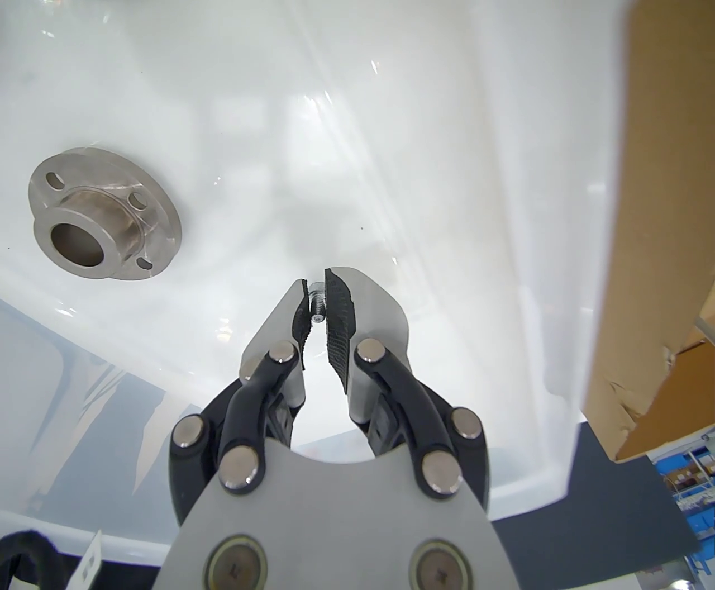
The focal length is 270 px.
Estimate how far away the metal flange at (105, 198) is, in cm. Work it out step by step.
Real size ≈ 4.7 cm
Endpoints: (105, 150), (105, 277)
Apparent size = 277 - 150 = 127 px
Depth = focal length × real size / apparent size = 270 × 4.7 / 127 = 10.0 cm
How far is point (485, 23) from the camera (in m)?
0.076
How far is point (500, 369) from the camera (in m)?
0.210
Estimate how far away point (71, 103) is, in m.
0.085
